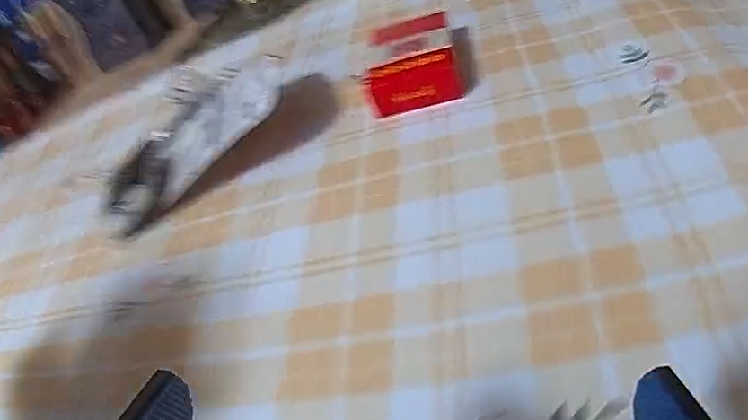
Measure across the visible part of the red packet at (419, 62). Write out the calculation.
True span ≈ 5.7 cm
Edge pixels: (365, 76), (455, 53)
Apparent span = √((455 - 365)² + (76 - 53)²) = 93 px
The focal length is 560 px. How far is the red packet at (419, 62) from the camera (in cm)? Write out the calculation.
Depth = focal length · true span / apparent span = 560 · 5.7 / 93 = 34.3 cm
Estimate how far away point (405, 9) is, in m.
0.461
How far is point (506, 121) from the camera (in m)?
0.303
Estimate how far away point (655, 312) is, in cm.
19.5
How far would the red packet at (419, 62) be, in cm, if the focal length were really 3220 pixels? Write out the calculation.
Depth = focal length · true span / apparent span = 3220 · 5.7 / 93 = 197.4 cm
